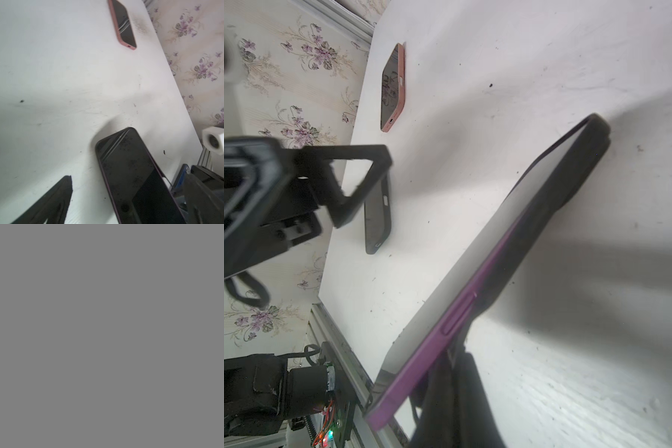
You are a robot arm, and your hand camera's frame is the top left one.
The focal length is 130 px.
1. Please report the distance between the lens and the phone near (127, 164). Use cm. Number only.
19.1
2. What's the left-right separation from the fingertips to the phone near (127, 164)? Use cm. Number only. Use signs: + is left.
+0.4
